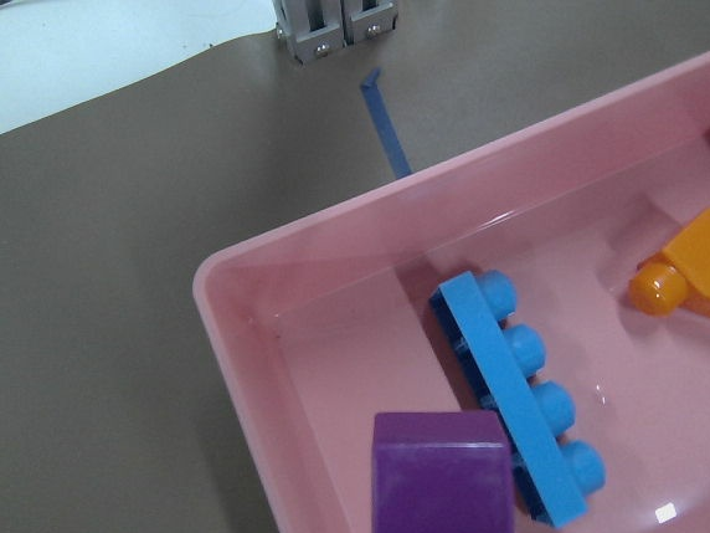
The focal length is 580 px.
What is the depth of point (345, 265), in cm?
29.6
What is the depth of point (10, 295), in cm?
32.5
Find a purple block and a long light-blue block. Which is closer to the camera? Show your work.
Purple block: pixel (441, 498), depth ≈ 11.8 cm
Long light-blue block: pixel (521, 398), depth ≈ 28.7 cm
Compare the depths: 11.8 < 28.7
Closer to the camera: purple block
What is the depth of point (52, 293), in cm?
32.6
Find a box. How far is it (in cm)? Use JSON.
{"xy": [250, 374], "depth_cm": 24.0}
